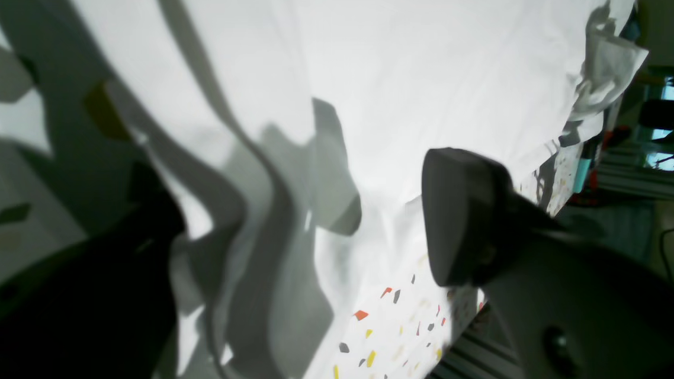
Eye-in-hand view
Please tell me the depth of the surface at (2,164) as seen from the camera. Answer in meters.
0.078
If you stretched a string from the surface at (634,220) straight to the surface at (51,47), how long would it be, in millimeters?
1261
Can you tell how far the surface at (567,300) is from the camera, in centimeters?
5.7
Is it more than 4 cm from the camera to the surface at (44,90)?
Yes
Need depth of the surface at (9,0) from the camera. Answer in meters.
0.073
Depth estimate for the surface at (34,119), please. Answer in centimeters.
8.0
